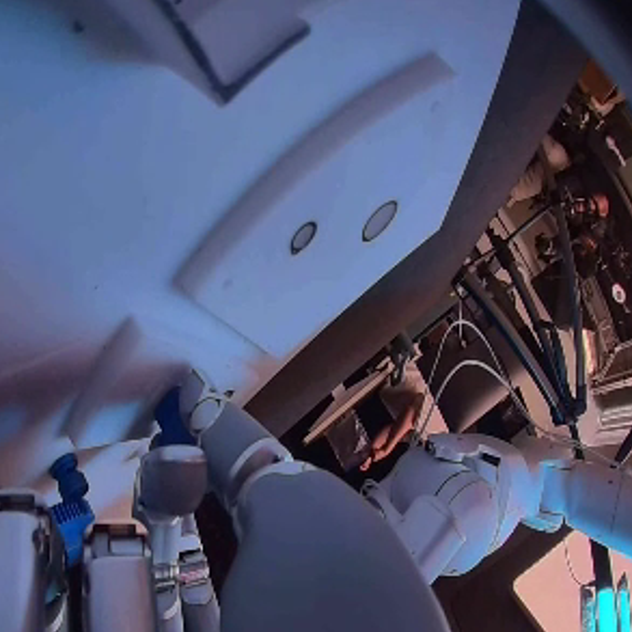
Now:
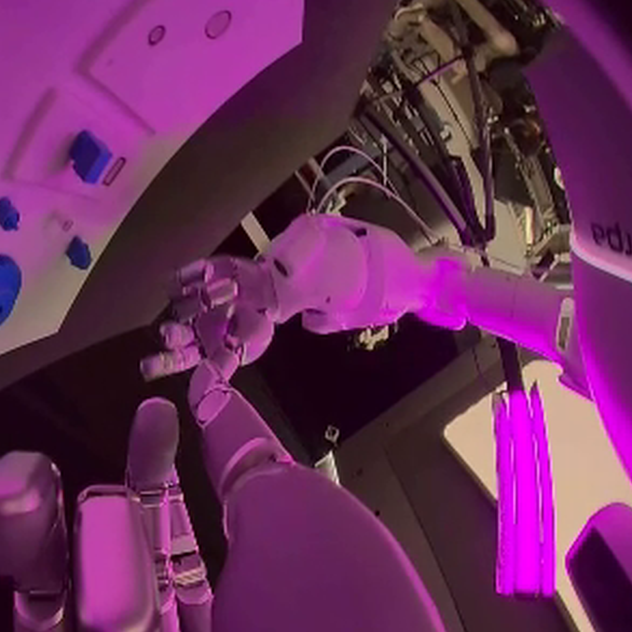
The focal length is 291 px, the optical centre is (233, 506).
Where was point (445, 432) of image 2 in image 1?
[515, 586]
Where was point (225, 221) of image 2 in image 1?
[317, 400]
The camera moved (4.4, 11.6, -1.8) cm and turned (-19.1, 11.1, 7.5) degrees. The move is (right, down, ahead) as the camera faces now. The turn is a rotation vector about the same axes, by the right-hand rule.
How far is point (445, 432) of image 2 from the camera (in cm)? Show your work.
Match in image 1: (515, 586)
Lens distortion: too large to triangulate
Estimated depth ≈ 188.0 cm
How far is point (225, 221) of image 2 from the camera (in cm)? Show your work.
Match in image 1: (317, 400)
Lens distortion: too large to triangulate
Estimated depth ≈ 46.6 cm
